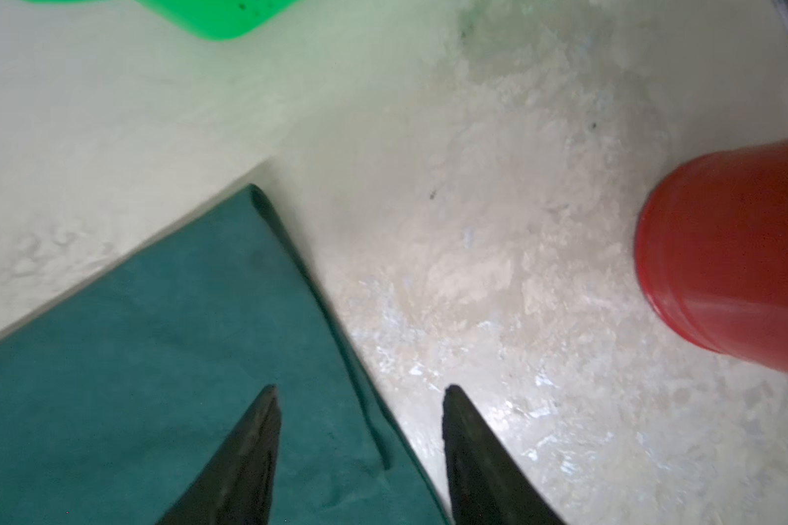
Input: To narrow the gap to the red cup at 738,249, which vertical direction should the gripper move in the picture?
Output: up
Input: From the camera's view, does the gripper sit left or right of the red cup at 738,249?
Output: left
